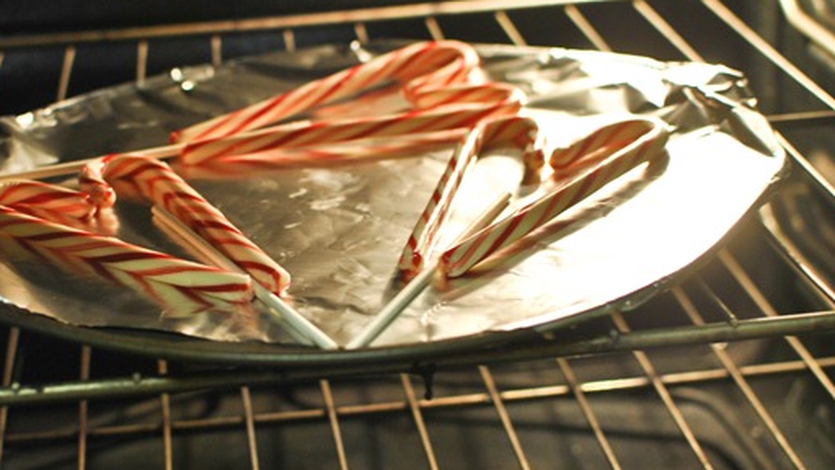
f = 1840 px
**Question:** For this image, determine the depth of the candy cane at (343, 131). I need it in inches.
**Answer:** That's 26.2 in.

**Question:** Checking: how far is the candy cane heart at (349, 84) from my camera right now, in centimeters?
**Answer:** Estimated at 69.8 cm.

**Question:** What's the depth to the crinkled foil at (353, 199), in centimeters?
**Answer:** Maybe 63.2 cm.

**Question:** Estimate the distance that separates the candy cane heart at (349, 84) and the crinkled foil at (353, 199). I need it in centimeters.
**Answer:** Roughly 7.9 cm in a straight line.

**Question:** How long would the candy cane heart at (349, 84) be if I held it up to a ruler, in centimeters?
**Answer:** My estimate is 11.9 cm.

